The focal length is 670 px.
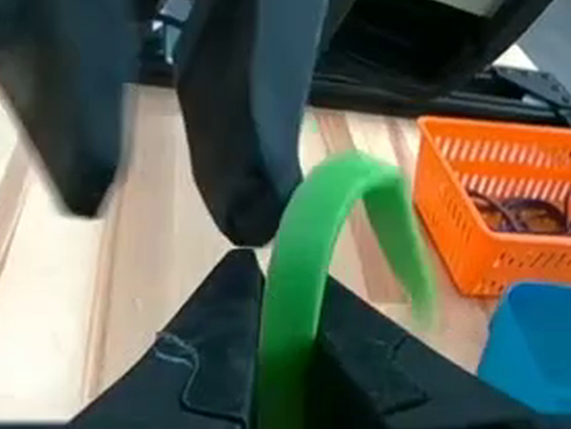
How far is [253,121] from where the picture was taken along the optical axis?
0.255 feet

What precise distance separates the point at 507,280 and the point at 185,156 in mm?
209

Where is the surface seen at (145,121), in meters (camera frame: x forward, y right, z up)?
(0.466, -0.099, 0.066)

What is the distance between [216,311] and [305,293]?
0.011m

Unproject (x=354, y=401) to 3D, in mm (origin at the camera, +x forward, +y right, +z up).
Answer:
(68, 6, -18)

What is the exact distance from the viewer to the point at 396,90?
173mm

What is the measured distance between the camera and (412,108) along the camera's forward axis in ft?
1.787

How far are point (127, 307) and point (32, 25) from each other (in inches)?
10.59

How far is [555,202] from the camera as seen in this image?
48.6 cm

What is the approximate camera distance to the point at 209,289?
8.9 centimetres

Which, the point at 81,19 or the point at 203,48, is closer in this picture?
the point at 81,19

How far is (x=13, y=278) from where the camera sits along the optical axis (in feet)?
1.087

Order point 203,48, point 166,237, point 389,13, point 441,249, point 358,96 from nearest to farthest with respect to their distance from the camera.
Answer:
1. point 203,48
2. point 389,13
3. point 166,237
4. point 441,249
5. point 358,96

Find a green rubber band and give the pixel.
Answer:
(301, 245)

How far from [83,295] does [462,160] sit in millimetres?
260

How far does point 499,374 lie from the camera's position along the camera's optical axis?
303mm

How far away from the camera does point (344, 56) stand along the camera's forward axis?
164 millimetres

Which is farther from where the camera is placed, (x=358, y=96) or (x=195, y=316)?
(x=358, y=96)
